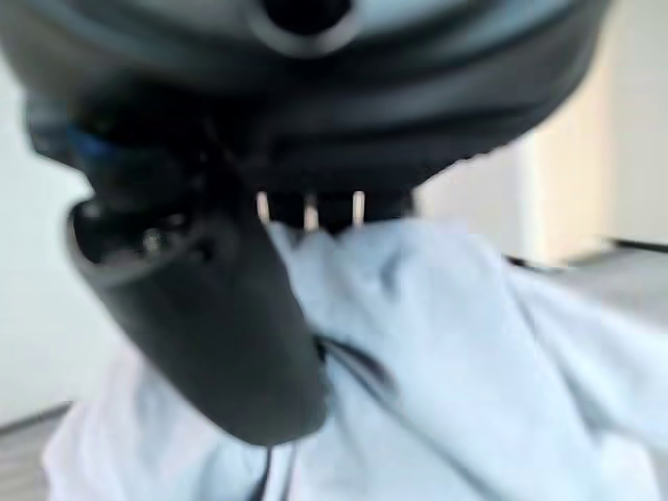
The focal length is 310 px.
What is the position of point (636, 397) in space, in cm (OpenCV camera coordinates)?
(10.4, 4.7, 10.7)

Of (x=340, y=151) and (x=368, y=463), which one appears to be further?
(x=368, y=463)

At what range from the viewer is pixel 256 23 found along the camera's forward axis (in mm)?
42

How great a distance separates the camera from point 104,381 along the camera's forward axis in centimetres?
10.8

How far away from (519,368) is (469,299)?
0.087ft

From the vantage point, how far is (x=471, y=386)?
9.8cm

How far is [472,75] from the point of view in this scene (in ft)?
0.159

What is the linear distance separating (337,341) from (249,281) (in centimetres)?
4.5

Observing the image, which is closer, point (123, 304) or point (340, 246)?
point (123, 304)

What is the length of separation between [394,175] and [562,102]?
0.034 meters

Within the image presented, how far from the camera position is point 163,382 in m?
0.103

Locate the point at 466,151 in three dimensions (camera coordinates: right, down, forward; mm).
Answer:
(27, -22, 63)

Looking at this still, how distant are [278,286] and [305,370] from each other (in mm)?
26

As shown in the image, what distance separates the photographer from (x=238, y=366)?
0.232ft

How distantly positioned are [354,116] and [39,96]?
0.051 metres

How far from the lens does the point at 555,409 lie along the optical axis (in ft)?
0.325

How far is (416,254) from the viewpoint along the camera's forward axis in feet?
0.343

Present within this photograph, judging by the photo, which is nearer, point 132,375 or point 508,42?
point 508,42

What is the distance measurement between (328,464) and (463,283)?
0.072 metres

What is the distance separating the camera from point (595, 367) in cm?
10.7

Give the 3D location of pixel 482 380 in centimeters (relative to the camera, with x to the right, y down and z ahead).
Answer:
(4.6, 3.7, 9.8)
